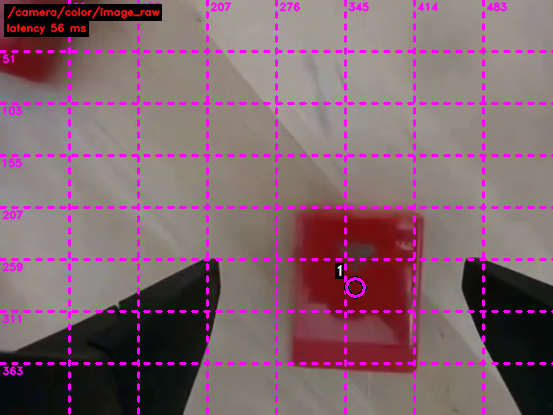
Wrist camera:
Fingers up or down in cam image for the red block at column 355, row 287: down
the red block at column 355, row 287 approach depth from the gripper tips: 0.6 inches
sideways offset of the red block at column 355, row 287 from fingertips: right: 0.3 inches
